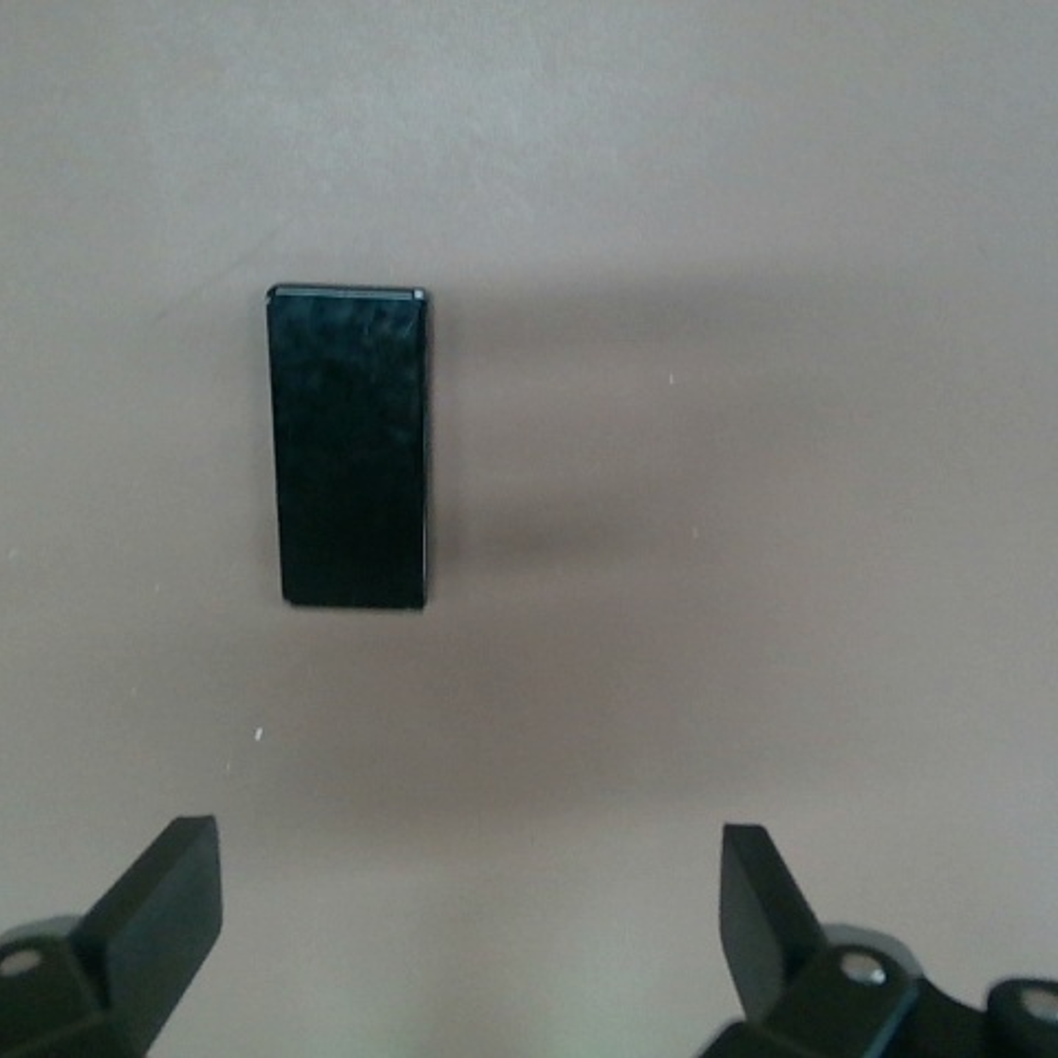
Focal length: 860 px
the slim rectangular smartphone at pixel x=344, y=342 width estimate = 71 millimeters.
